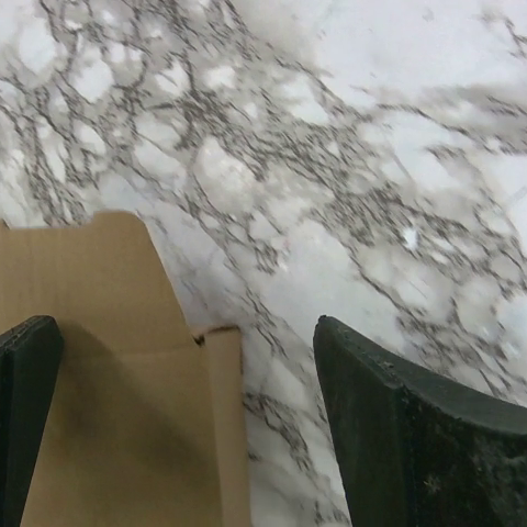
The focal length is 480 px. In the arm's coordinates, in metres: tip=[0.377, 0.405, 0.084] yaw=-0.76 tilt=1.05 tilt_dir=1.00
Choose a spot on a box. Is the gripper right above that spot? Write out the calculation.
Box: at (142, 460)
Spot straight below the gripper: (192, 327)
Error right in the picture ~ -0.017 m
Error up in the picture ~ -0.042 m
Picture right, in the arm's axes = (cos(yaw), sin(yaw)) = (cos(-0.76), sin(-0.76)) = (0.725, -0.689)
Picture up, in the arm's axes = (-sin(yaw), cos(yaw)) = (0.689, 0.725)
Move = error right * picture right + error up * picture up = -0.017 * (0.725, -0.689) + (-0.042) * (0.689, 0.725) = (-0.041, -0.019) m
New position = tip + move = (0.377, 0.405) + (-0.041, -0.019) = (0.336, 0.386) m
Length of the move = sqrt((-0.041)**2 + (-0.019)**2) = 0.045 m
Lined up (within 0.02 m)? 0.045 >= 0.02, so no
